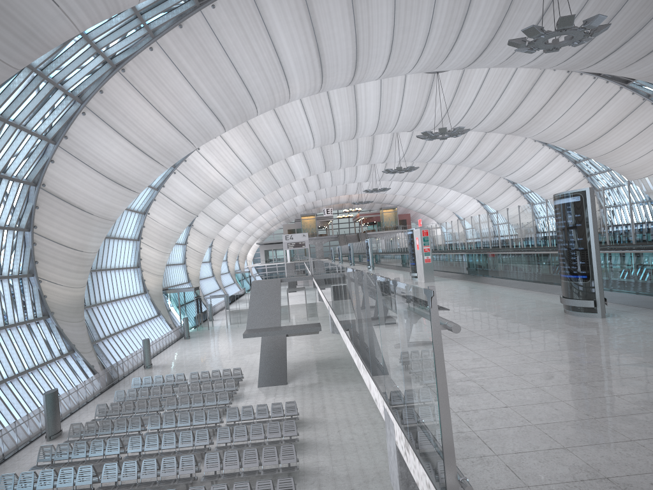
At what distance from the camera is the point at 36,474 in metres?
16.0

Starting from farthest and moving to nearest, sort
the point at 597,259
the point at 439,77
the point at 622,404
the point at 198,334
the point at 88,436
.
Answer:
1. the point at 198,334
2. the point at 439,77
3. the point at 88,436
4. the point at 597,259
5. the point at 622,404

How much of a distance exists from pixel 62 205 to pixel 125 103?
20.4 ft

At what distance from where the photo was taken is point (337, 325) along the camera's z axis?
11.5 metres

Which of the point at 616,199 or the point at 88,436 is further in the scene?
the point at 88,436

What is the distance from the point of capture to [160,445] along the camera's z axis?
18777mm

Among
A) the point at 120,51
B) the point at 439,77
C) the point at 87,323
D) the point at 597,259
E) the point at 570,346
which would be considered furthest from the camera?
the point at 439,77

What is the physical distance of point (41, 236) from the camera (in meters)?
28.1

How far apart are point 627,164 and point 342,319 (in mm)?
50712

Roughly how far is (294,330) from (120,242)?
70.5 feet

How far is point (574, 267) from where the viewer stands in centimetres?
845

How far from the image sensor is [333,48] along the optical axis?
28889 millimetres

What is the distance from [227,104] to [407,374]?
28.2 metres

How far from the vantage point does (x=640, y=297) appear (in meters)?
8.80

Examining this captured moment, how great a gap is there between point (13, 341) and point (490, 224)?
21462mm

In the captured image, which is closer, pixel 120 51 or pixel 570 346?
pixel 570 346

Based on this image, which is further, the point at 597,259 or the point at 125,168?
the point at 125,168

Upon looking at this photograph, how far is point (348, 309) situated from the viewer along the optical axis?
788cm

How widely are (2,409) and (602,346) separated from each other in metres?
23.2

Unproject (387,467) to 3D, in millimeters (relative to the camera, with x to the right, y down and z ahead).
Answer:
(1741, 6352, 16163)

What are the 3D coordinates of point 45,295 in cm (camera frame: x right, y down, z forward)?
(-1448, 261, 2915)

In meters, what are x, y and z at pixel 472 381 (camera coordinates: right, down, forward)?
(1.32, 1.24, 5.14)

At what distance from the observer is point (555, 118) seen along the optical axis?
48452 mm
